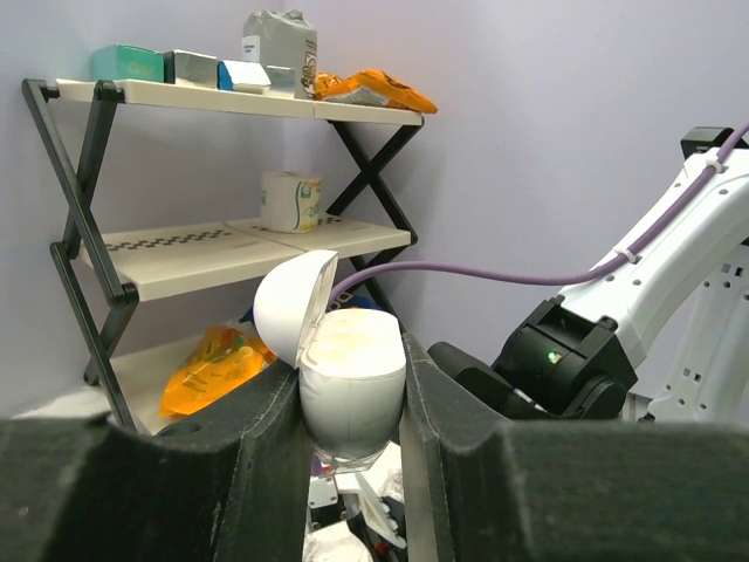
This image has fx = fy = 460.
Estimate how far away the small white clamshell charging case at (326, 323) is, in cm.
11.1
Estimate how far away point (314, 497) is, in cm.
29.2
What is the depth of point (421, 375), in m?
0.11
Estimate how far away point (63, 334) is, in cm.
66.6
